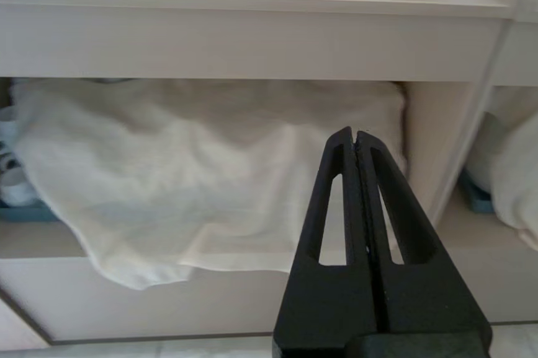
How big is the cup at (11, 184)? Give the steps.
Real size ≈ 7.2 cm
Edge pixels: (4, 172), (24, 205)
Apparent size = sqrt((24 - 4)^2 + (205 - 172)^2) = 39 px
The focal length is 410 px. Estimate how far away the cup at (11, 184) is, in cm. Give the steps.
Distance = focal length * real size / apparent size = 410 * 7.2 / 39 = 75.7 cm
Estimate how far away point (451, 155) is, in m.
0.62
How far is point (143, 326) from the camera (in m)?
0.96
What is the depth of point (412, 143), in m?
0.77
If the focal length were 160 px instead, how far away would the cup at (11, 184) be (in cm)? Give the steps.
Distance = focal length * real size / apparent size = 160 * 7.2 / 39 = 29.5 cm
